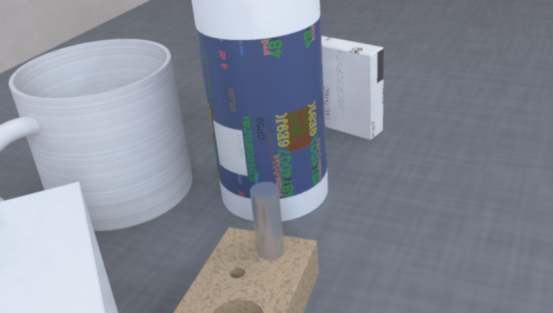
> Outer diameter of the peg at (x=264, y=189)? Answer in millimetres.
12 millimetres
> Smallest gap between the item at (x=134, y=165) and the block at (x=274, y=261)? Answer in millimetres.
62 millimetres
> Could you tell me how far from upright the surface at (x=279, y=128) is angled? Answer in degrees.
0°
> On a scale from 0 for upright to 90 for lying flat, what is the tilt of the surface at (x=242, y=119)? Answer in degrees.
0°
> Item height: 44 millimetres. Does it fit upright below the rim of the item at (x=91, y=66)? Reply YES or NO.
YES
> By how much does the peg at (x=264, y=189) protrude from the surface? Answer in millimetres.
34 millimetres
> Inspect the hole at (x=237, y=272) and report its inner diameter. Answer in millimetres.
7 millimetres
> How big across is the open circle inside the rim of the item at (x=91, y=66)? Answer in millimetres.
83 millimetres
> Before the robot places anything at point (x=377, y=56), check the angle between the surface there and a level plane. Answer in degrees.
89°
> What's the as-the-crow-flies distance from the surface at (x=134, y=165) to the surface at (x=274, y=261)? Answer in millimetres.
100 millimetres
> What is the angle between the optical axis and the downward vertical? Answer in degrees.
60°
